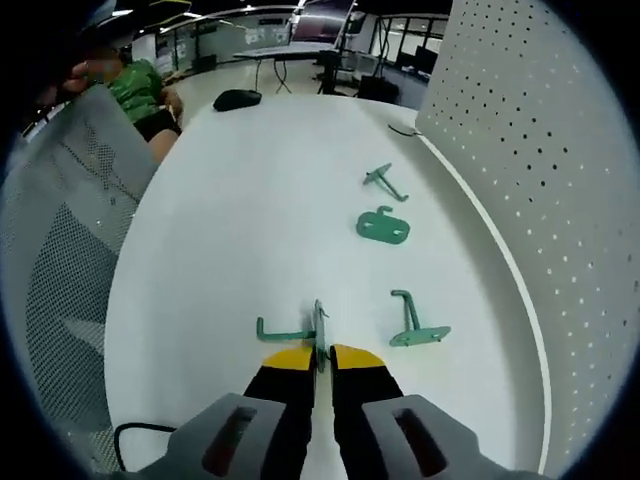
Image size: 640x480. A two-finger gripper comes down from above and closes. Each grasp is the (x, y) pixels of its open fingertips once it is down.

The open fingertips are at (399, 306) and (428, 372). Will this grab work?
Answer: Yes

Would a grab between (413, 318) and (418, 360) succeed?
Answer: Yes

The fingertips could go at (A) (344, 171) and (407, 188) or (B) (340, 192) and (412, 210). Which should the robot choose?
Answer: A

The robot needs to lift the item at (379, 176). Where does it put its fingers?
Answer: [[356, 172], [398, 186]]

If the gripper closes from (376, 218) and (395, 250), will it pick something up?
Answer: Yes

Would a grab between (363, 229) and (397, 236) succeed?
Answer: No

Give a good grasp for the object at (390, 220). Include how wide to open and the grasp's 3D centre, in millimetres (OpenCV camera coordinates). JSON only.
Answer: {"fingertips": [[345, 224], [413, 239]], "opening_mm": 63, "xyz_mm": [49, -13, 174]}

